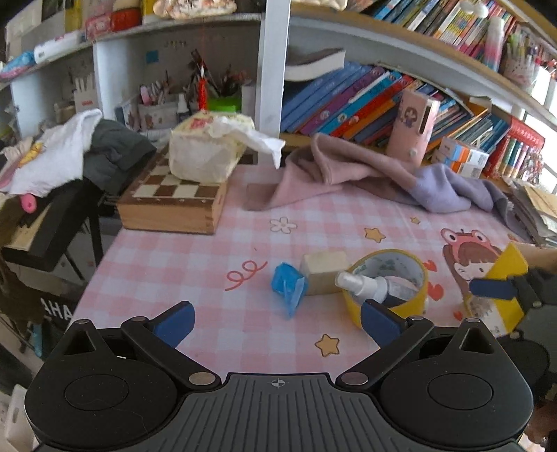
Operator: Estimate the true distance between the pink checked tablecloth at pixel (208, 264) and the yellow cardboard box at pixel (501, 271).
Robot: About 36.3 cm.
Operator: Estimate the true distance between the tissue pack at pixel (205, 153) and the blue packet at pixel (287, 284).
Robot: About 19.7 cm.
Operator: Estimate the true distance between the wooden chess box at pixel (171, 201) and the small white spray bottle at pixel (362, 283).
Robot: About 25.3 cm.
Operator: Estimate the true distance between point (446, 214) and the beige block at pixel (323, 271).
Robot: About 35.6 cm.
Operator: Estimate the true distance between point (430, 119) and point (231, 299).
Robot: About 48.2 cm.
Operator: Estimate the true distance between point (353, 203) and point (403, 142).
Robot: About 19.3 cm.
